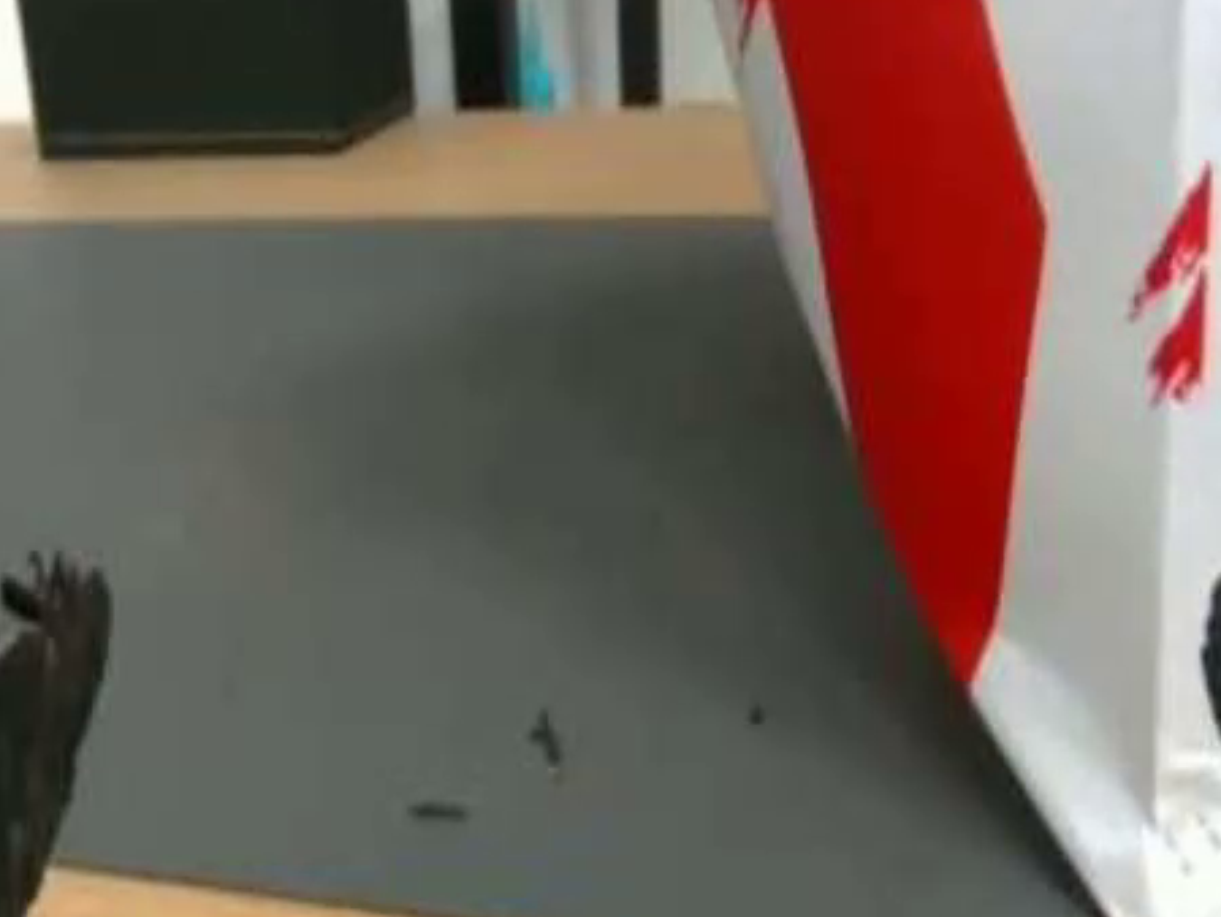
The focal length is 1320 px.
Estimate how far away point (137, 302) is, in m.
0.55
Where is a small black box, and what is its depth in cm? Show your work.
Pixel: (226, 36)
Opposite edges: (24, 53), (408, 23)
Size in pixels = sqrt((408 - 24)^2 + (53 - 23)^2) = 385 px
Actual size: about 23.0 cm
Depth = focal length * actual size / size in pixels = 1320 * 23.0 / 385 = 78.9 cm
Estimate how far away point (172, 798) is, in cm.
28.7
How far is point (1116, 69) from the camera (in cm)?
20.0
